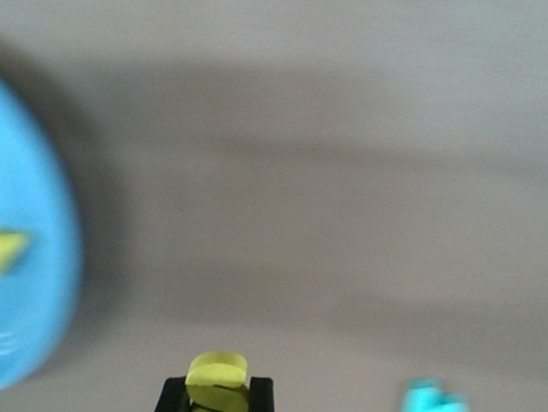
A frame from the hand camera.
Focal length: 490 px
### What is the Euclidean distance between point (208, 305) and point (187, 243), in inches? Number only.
1.3

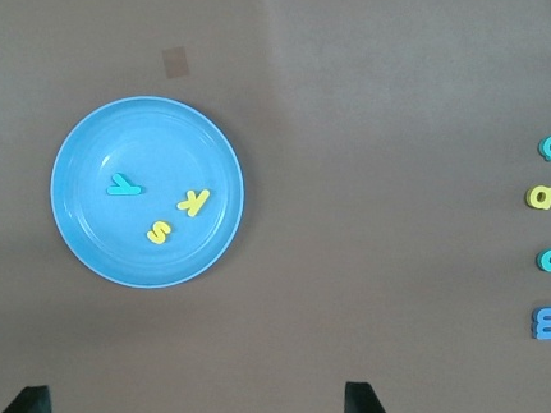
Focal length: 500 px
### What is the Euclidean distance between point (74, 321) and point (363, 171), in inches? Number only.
14.1

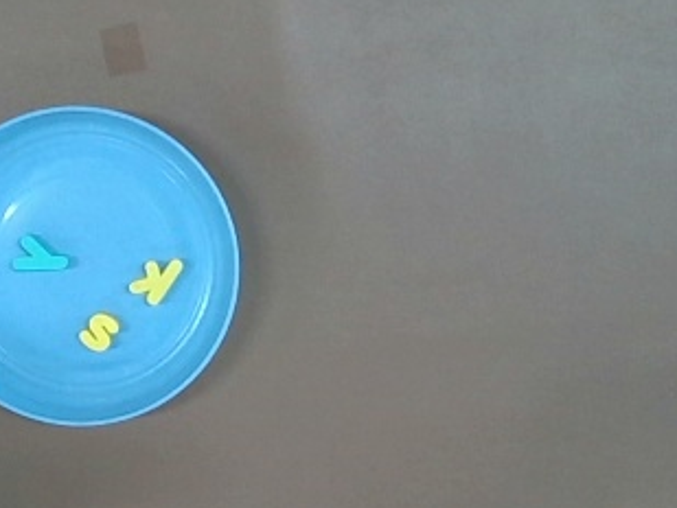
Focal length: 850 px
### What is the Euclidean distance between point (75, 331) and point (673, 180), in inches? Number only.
15.6

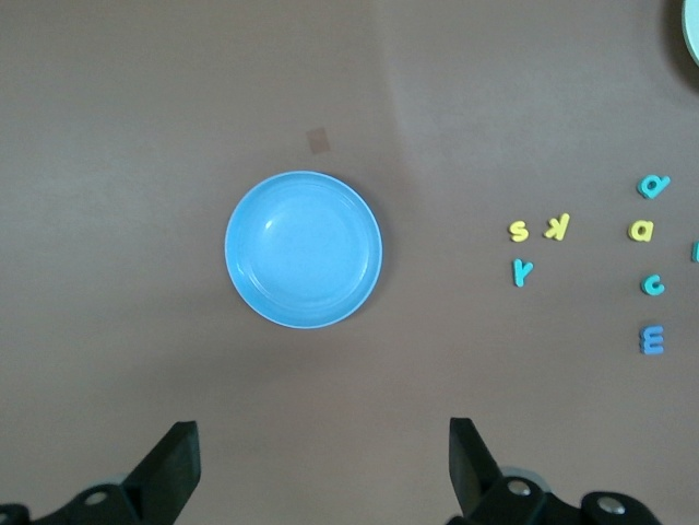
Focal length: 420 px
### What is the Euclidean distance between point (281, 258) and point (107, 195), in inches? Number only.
9.7

